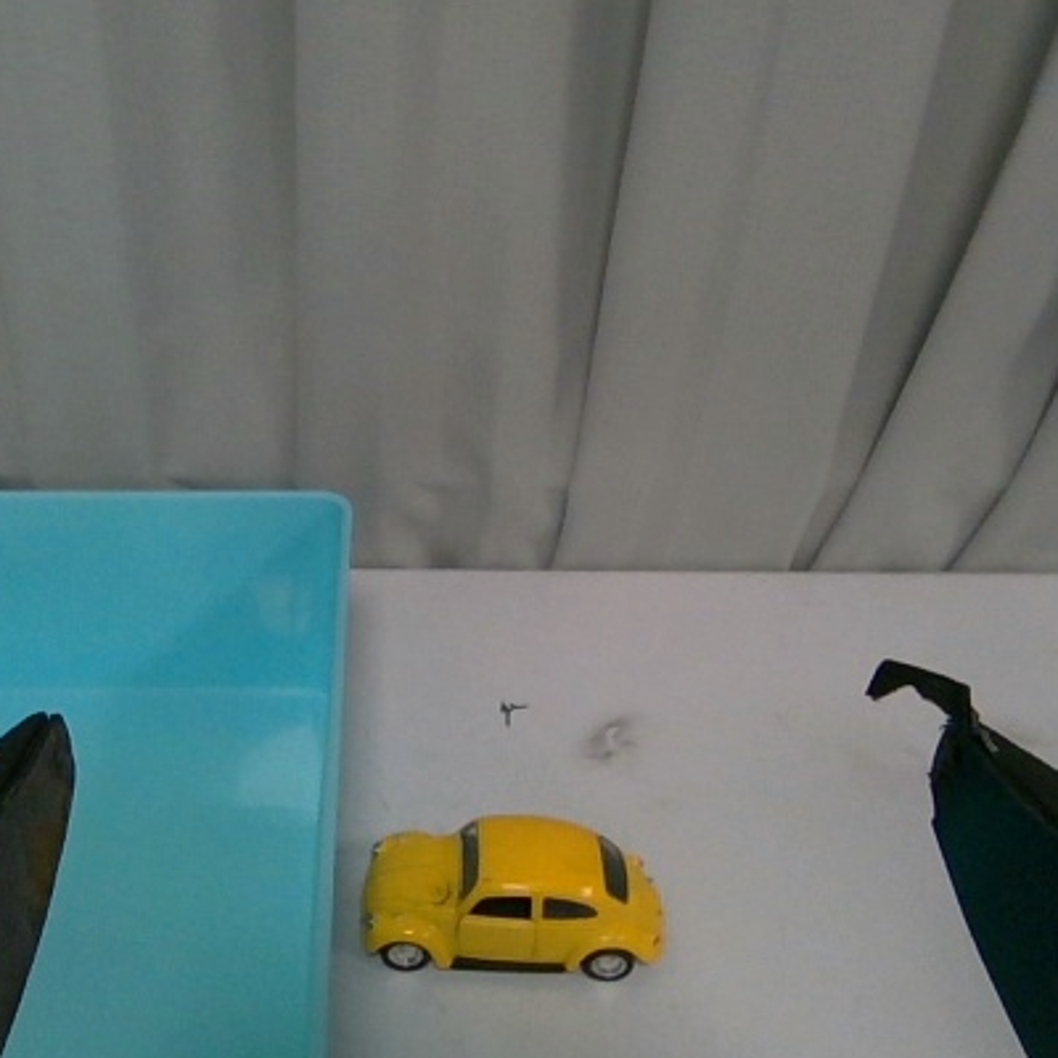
At full length, the toy seen at (519, 892) measures close to 4.0 in.
The span of the toy seen at (519, 892) from edge to edge is 2.0 in.
Looking through the camera, the toy seen at (519, 892) is about 13.8 in away.
